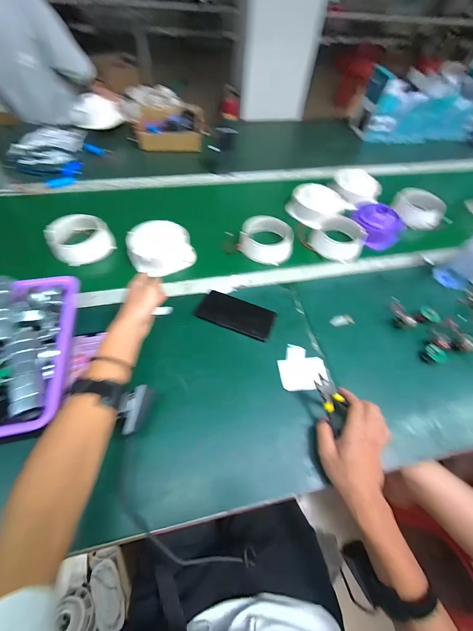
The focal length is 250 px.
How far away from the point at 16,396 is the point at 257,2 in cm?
245.2

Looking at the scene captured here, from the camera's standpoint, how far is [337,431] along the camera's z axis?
38.2 cm

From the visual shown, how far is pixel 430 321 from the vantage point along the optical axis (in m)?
0.535

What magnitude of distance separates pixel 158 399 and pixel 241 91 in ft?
8.087

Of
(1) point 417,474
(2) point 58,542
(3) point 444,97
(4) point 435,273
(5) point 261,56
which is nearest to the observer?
(2) point 58,542

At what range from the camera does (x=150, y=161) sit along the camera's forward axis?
0.991 metres

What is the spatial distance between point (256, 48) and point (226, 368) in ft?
7.768

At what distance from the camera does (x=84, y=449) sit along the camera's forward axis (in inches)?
11.34

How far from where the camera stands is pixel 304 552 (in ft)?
1.457

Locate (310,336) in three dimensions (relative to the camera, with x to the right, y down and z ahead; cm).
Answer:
(15.4, 4.3, 51.3)

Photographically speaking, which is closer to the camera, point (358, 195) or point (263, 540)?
point (263, 540)

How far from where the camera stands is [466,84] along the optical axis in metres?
0.937

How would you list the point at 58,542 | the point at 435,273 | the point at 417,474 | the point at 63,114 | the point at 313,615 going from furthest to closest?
the point at 63,114 → the point at 435,273 → the point at 417,474 → the point at 313,615 → the point at 58,542

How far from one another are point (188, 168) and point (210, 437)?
40.49 inches

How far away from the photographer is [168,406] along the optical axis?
0.421 m

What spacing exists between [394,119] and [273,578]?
1360mm

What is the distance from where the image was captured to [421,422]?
17.29 inches

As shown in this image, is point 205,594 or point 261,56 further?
point 261,56

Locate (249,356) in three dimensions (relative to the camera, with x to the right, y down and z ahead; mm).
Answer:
(25, 78, 479)

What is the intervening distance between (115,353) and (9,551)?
0.675ft

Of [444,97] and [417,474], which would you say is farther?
[444,97]

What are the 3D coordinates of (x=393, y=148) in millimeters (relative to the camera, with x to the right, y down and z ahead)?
(765, -816, 1211)

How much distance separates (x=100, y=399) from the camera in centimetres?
32.1
